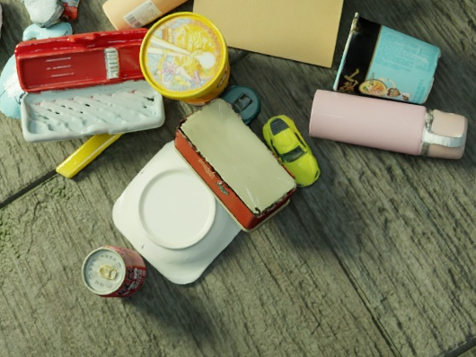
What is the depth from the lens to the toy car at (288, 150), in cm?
112.4
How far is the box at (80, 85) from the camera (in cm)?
117.6
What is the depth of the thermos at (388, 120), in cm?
107.9
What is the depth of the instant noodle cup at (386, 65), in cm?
109.5
